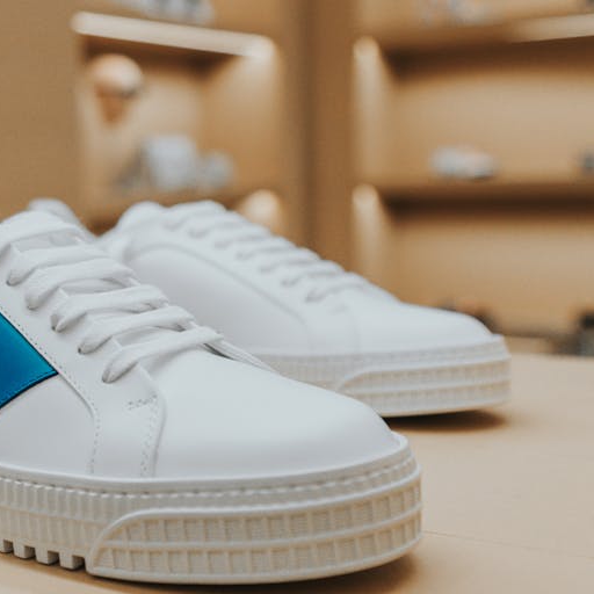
**Question:** What's the distance to the ridged outsole at pixel column 132, row 512 from the camera position?
a: 29 centimetres b: 60 centimetres
**Answer:** b

**Question:** Between the shoe toe cap at pixel column 261, row 427 and the blurred sneaker in background at pixel column 312, row 312, which is further from where the shot was taken?
a: the shoe toe cap b: the blurred sneaker in background
**Answer:** b

**Question:** How far back from the lens is the white leather upper at pixel column 85, row 407?
a: 64 centimetres b: 154 centimetres c: 99 centimetres
**Answer:** a

